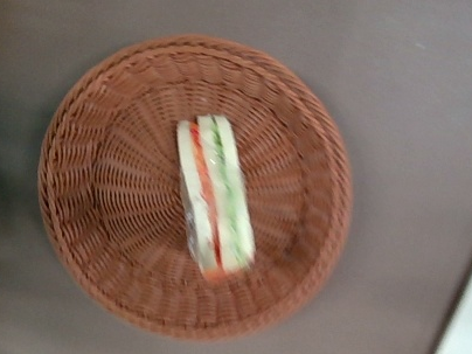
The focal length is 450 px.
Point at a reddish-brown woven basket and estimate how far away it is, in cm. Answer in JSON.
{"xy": [109, 178], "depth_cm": 47.0}
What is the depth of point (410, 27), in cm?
42.1
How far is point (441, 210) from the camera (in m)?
0.48
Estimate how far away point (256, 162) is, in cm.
45.1
